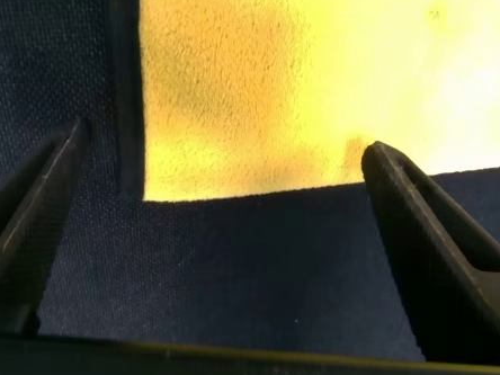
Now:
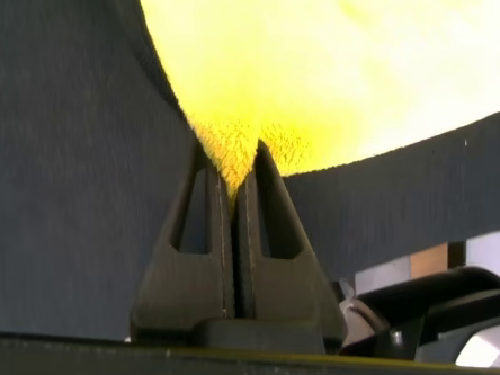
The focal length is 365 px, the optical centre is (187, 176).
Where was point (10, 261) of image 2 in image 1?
out of view
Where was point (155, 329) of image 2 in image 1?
on the gripper
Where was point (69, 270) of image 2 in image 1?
out of view
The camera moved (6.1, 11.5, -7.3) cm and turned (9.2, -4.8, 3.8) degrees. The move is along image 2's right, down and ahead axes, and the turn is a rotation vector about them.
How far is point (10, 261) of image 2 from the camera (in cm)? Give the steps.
In image 1: out of view, so can't triangulate
Depth by eye ≈ 22.6 cm
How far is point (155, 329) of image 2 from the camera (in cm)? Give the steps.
In image 1: it moves with the camera, so can't triangulate
Depth by eye ≈ 7.7 cm
